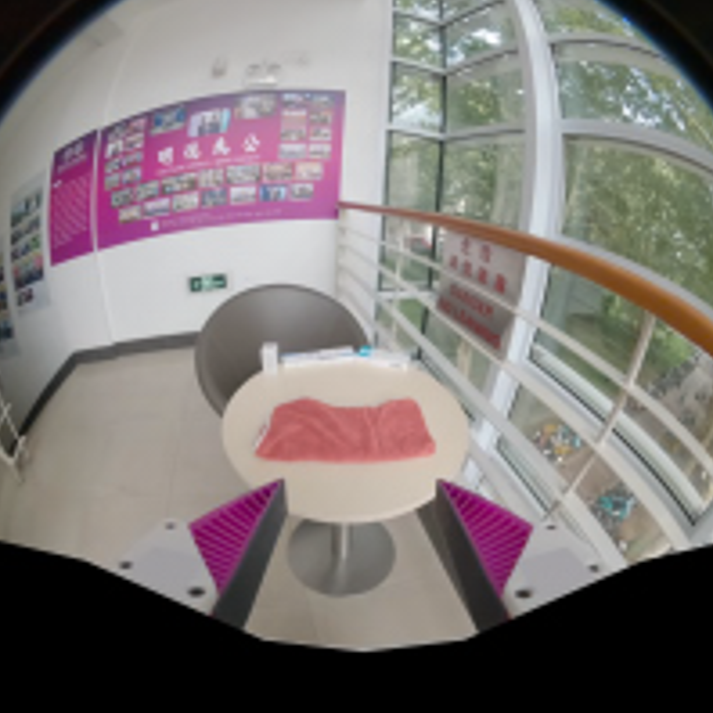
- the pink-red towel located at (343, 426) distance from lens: 0.69m
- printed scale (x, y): Not found
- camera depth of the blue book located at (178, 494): Not visible
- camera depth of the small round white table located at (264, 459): 0.61m
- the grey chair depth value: 1.54m
